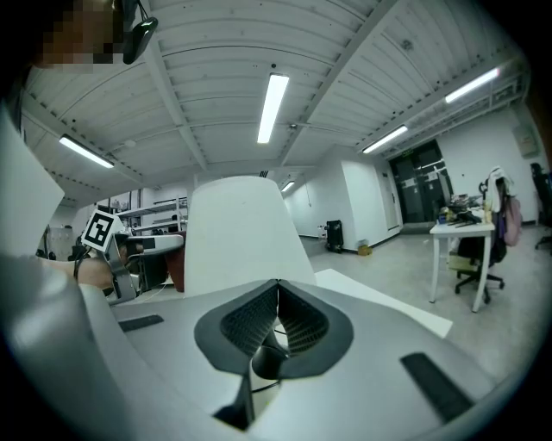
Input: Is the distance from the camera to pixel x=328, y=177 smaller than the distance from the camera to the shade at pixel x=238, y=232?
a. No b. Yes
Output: a. No
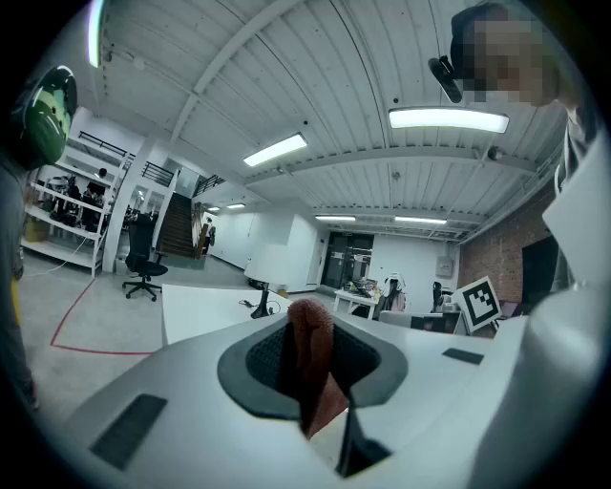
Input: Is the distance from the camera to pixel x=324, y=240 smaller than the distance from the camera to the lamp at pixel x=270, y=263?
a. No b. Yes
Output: a. No
